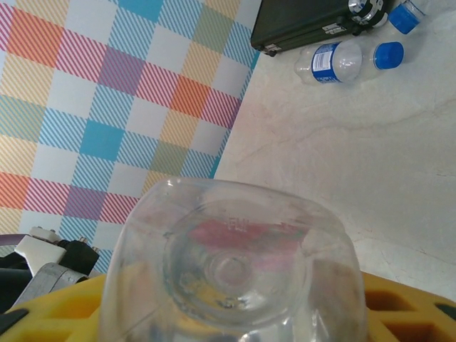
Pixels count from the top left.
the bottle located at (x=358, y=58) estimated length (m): 0.155
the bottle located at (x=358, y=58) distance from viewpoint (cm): 35.2
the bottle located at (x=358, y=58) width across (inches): 2.2
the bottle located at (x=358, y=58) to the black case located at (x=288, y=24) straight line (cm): 17.5
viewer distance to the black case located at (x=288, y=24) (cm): 47.6
